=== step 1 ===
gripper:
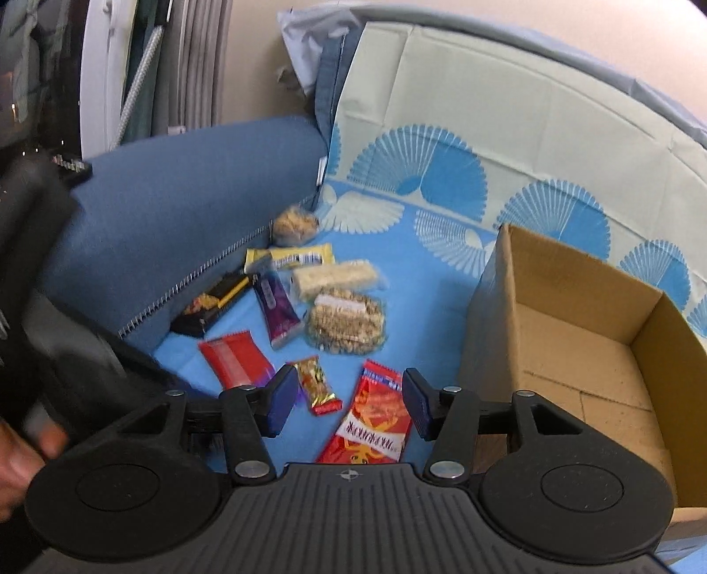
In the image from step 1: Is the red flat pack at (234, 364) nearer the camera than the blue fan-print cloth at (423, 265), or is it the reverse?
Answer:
The red flat pack
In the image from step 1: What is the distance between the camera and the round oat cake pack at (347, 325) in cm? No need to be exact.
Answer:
34 centimetres
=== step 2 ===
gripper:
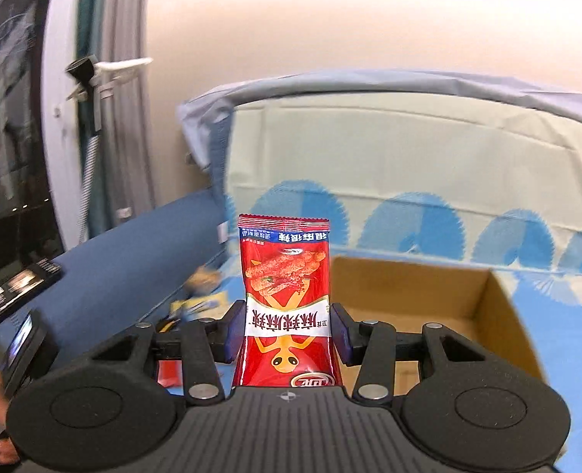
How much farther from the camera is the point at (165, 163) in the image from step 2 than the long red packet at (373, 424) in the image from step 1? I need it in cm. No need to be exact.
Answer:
81 centimetres
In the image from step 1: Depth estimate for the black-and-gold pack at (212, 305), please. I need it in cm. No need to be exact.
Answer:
34 centimetres
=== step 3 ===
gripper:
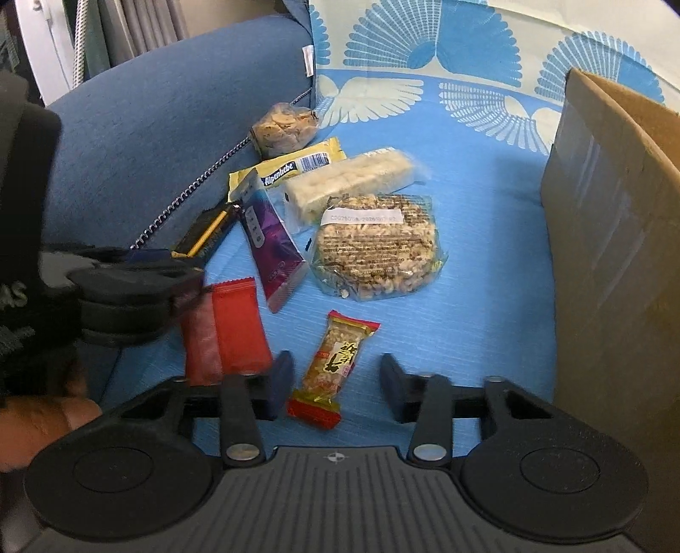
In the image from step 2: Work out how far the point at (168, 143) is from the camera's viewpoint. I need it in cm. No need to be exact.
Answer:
103 centimetres
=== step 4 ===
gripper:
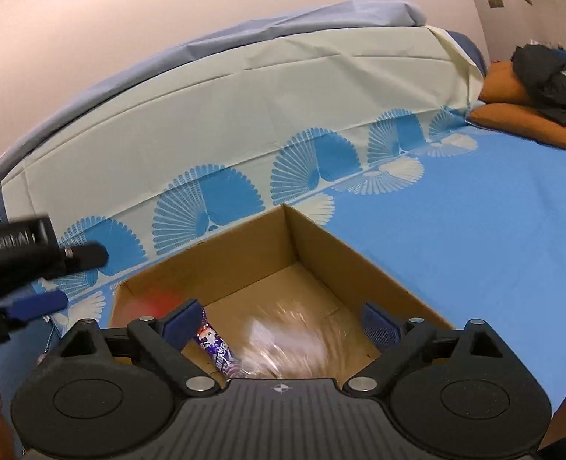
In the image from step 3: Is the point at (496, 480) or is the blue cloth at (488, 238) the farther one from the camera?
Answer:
The blue cloth at (488, 238)
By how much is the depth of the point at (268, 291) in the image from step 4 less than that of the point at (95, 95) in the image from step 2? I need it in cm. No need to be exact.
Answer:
25 centimetres
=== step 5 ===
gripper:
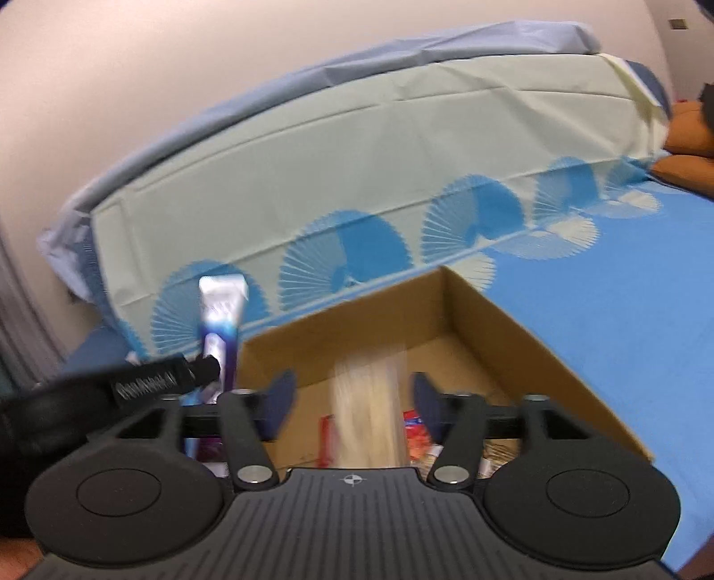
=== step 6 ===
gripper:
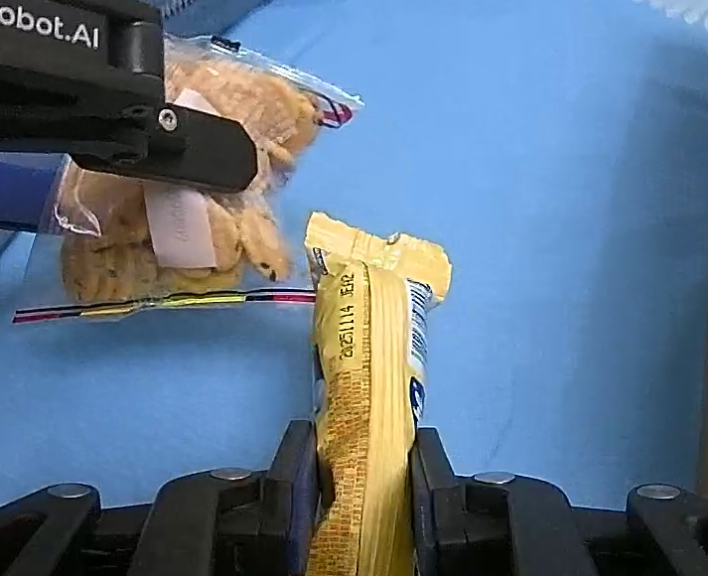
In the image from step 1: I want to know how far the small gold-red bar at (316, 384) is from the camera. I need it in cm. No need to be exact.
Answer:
28 centimetres
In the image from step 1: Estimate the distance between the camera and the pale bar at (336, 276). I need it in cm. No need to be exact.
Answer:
40 centimetres
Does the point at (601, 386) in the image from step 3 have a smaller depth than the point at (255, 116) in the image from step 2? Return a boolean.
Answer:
True
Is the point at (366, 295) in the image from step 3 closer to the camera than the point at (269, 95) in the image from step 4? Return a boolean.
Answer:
True
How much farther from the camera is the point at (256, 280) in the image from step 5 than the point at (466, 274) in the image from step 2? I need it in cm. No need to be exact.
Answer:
24 centimetres
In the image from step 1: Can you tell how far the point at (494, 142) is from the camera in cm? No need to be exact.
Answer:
54 centimetres
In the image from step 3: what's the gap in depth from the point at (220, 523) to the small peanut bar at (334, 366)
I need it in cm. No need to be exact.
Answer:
13 centimetres
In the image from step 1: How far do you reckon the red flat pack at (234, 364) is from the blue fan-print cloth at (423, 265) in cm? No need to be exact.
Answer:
34 centimetres
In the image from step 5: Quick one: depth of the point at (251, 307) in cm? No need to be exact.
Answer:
65 centimetres
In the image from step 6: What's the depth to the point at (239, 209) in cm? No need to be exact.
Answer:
20 centimetres
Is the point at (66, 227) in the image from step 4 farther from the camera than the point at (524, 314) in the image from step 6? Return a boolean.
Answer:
True
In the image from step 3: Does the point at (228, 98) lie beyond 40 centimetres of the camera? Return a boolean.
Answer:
False
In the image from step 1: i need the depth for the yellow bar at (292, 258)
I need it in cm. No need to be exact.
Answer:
44 centimetres
